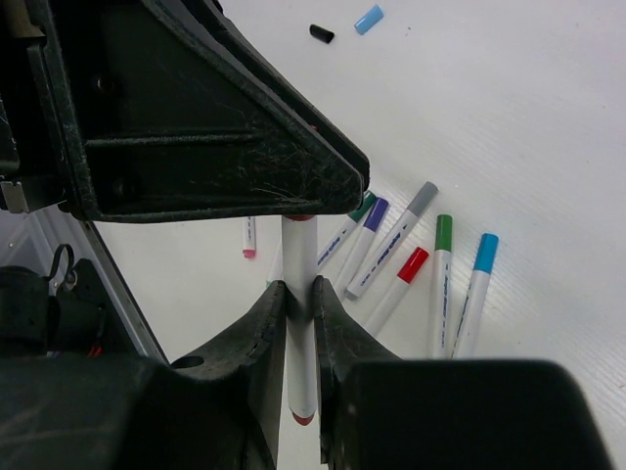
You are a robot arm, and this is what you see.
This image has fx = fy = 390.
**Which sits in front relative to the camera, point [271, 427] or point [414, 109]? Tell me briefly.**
In the depth comparison of point [271, 427] and point [414, 109], the closer one is point [271, 427].

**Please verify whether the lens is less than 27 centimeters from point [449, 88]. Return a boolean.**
false

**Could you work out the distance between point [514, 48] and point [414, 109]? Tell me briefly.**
Point [414, 109] lies at a distance from point [514, 48] of about 9.5 centimeters.

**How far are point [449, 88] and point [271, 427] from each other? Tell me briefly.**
Point [449, 88] and point [271, 427] are 33.8 centimeters apart.

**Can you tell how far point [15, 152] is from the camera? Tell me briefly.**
Point [15, 152] has a depth from the camera of 10.4 centimeters.

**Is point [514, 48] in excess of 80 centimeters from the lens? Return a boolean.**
false

